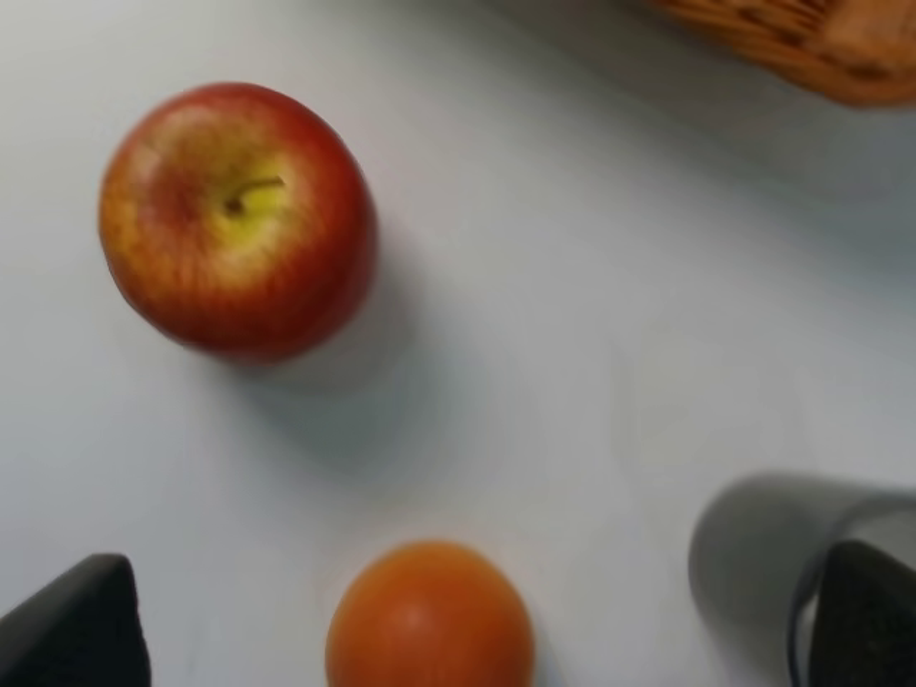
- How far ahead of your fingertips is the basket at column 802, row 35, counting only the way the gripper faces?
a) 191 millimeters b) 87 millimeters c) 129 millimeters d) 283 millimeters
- a) 191 millimeters
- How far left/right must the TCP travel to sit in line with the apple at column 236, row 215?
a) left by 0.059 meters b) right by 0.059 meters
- a) left by 0.059 meters
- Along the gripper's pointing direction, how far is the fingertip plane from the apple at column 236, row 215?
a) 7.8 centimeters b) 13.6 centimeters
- b) 13.6 centimeters
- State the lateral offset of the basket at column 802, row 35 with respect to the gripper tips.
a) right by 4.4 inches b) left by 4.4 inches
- a) right by 4.4 inches
